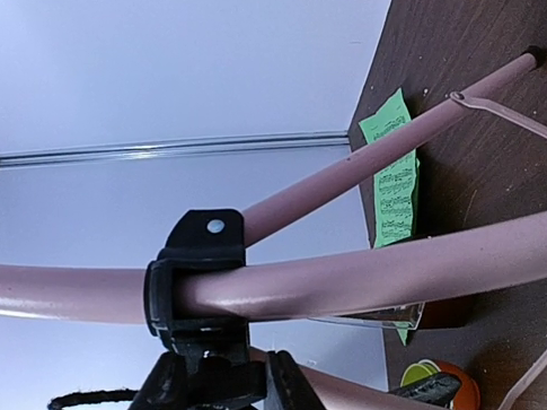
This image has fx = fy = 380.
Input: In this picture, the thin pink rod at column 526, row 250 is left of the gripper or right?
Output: Right.
